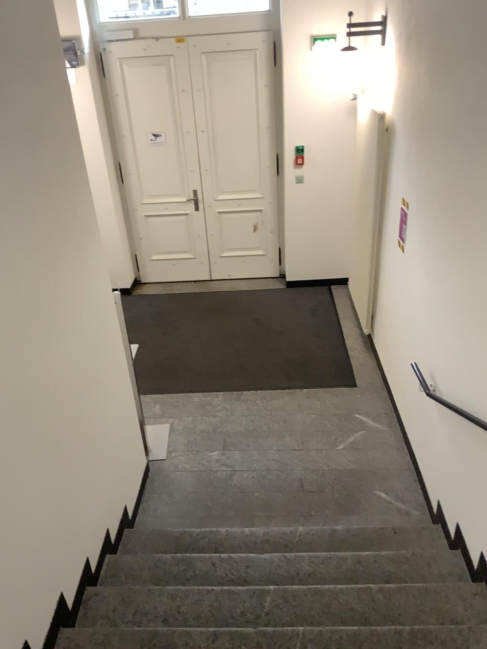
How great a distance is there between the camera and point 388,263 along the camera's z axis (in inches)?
181

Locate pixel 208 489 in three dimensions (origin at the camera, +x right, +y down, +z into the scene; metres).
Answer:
(-0.24, 1.20, 3.76)

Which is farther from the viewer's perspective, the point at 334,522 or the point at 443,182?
the point at 334,522

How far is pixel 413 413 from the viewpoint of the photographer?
365 centimetres

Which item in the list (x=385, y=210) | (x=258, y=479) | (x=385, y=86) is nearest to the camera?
(x=258, y=479)

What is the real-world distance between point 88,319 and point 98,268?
345 mm

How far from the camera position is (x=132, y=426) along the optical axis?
3516 mm

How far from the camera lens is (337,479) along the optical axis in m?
3.77

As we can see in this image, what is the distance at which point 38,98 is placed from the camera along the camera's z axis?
2209 mm

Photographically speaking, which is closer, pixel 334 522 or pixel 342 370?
pixel 334 522

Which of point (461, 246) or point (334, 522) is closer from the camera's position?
point (461, 246)

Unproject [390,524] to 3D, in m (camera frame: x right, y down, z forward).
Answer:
(0.90, 1.27, 3.29)

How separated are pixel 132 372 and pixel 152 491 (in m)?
0.86

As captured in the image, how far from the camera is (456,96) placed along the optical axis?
274 centimetres

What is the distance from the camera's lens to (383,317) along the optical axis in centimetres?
483

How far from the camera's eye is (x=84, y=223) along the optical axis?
2680 millimetres

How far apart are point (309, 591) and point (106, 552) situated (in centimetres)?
112

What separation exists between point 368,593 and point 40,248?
2.15m

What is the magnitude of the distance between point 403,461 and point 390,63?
303cm

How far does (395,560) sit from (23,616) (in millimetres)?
1850

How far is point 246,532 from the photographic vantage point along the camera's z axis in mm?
3211

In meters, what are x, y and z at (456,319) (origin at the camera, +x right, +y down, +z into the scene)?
(1.14, 0.01, 2.86)

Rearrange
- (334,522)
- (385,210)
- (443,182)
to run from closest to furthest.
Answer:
(443,182)
(334,522)
(385,210)
